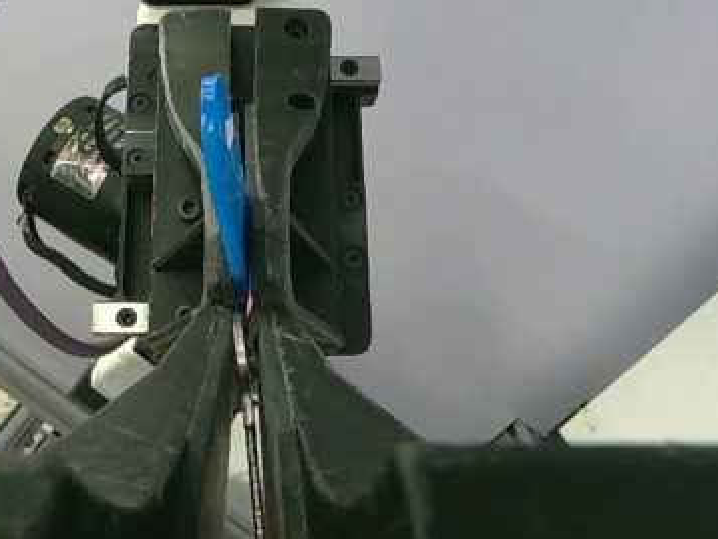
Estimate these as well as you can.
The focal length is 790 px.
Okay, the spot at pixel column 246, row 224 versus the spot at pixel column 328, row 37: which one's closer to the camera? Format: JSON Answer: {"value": "spot at pixel column 246, row 224"}
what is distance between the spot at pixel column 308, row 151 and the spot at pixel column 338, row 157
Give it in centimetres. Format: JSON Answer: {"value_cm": 2.0}
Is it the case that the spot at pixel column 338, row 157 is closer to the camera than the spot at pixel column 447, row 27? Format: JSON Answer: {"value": true}
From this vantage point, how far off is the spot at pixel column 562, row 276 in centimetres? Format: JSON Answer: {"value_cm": 81.3}
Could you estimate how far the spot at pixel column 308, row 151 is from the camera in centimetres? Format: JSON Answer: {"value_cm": 22.7}
